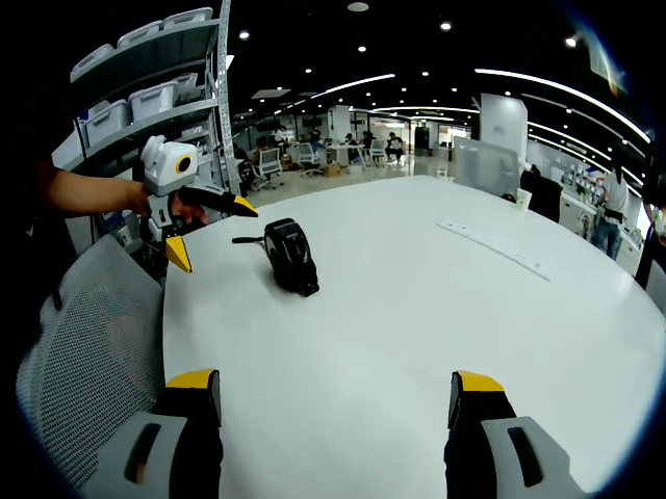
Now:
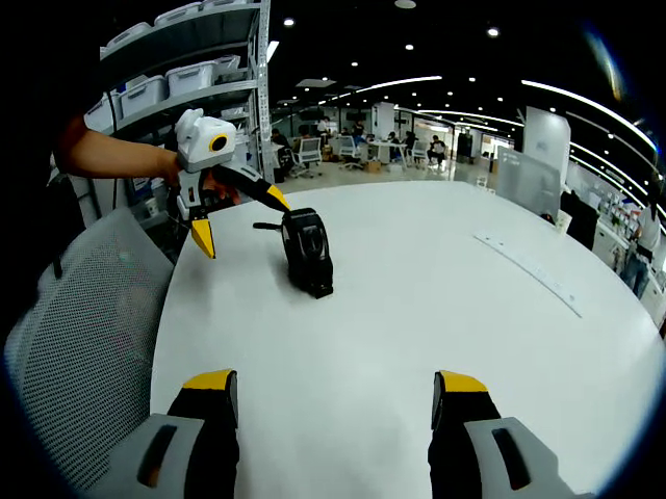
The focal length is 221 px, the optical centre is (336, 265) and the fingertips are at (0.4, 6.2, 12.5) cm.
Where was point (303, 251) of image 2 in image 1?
[289, 256]
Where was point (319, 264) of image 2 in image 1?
[304, 266]
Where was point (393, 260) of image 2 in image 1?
[369, 256]
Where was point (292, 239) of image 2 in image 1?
[278, 247]
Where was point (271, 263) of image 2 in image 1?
[256, 271]
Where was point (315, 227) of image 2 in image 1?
[297, 234]
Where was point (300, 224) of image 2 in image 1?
[282, 233]
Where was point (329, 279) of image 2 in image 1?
[314, 278]
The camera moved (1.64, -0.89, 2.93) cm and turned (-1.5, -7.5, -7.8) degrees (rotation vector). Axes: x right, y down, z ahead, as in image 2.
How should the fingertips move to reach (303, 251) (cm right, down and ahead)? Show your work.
Same point in image 1: (289, 256)
Lens distortion: small
With the camera's turn undone = (289, 256) rotated by (1.5, 7.5, 7.8) degrees = (320, 246)
Disparity in x = 320 - 303 = 17 px
Pixels from centre = 320 - 336 = -16 px
Depth = (focal length * move right - pixels from centre * move ahead) / disparity = (221 * 1.64 - (-16) * 2.93) / 17 = (362.44 - (-46.88)) / 17 = 409.32 / 17 = 24.1 cm
Right of the camera = (x - centre x) * depth / focal length = (303 - 336) * 24.1 / 221 = -3.6 cm
Down from the camera = (y - centre y) * depth / focal length = (251 - 265) * 24.1 / 221 = -1.5 cm
From the fingertips = (right, down, depth) - fingertips = (-3.6, -1.5, 24.1) - (0.4, 6.2, 12.5) = (-4.0, -7.7, 11.6) cm
Between the fingers? no
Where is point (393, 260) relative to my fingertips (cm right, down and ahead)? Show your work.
Same point in image 1: (369, 256)
Lens distortion: small
With the camera's turn undone = (369, 256) rotated by (1.5, 7.5, 7.8) degrees = (401, 257)
Disparity in x = 401 - 393 = 8 px, too small to triangulate
Estimated depth: about 32.7 cm
Right of the camera: about 8.8 cm
Down from the camera: about -0.8 cm
From the fingertips = (right, down, depth) - fingertips = (8.8, -0.8, 32.7) - (0.4, 6.2, 12.5) = (8.4, -7.0, 20.2) cm
Between the fingers? no
